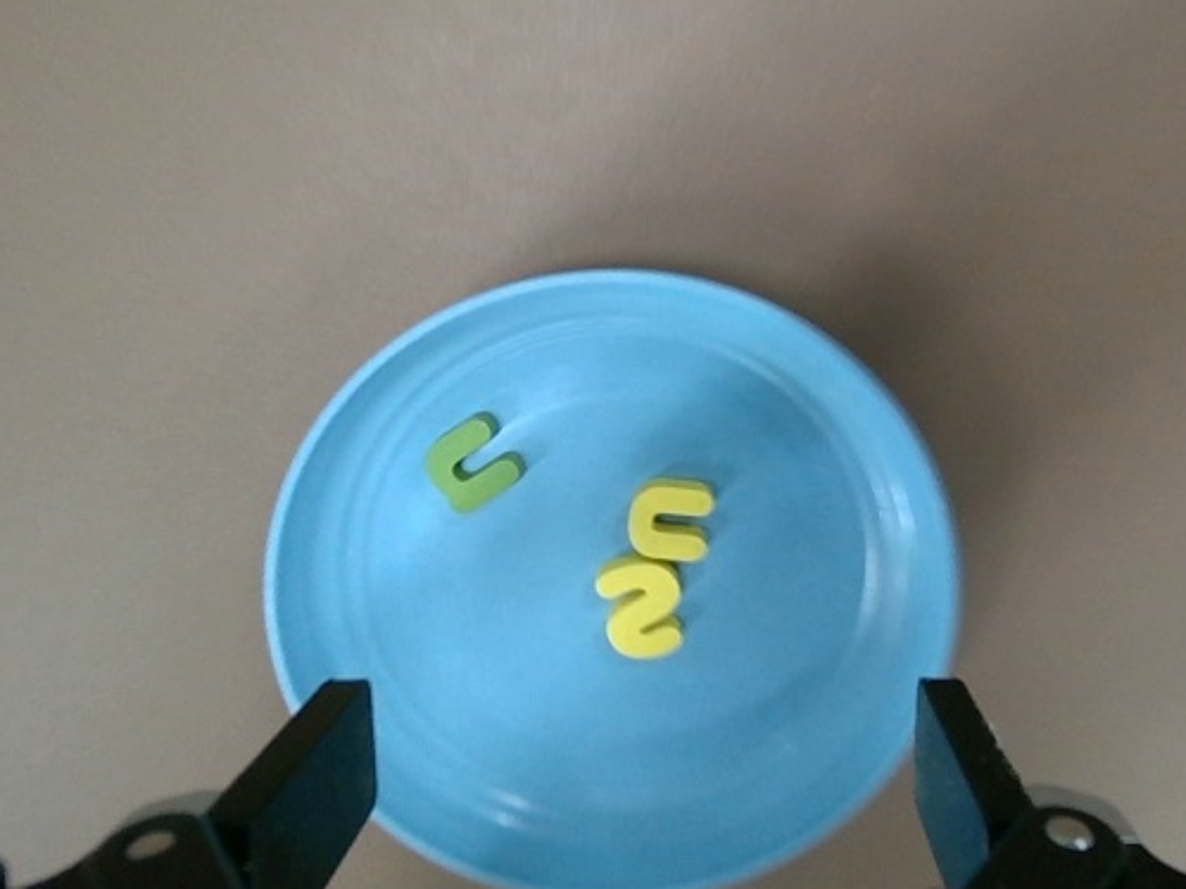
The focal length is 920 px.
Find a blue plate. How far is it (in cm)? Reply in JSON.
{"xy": [388, 481], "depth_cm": 26.6}
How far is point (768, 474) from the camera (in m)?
0.275
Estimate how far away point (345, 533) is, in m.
0.266
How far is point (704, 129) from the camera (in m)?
0.263
